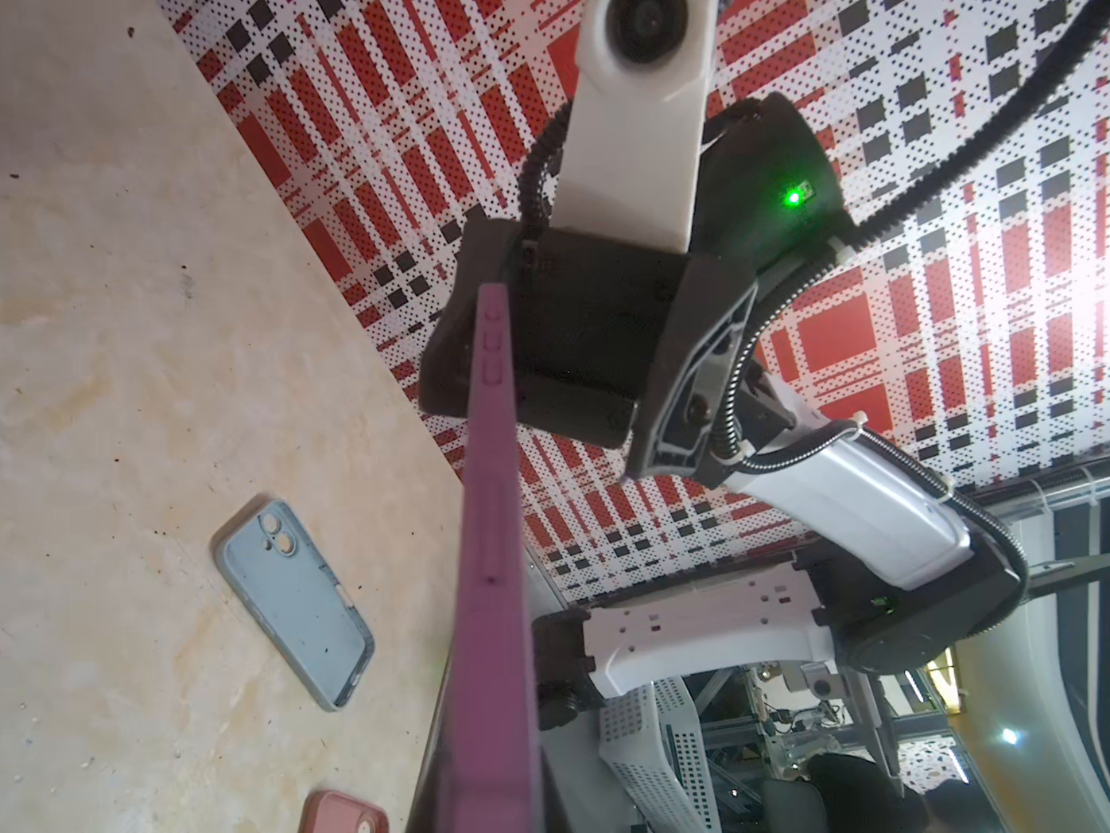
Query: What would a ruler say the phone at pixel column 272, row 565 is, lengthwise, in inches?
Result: I make the phone at pixel column 272, row 565 about 6.0 in.
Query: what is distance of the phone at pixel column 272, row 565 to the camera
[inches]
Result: 15.6 in, roughly.
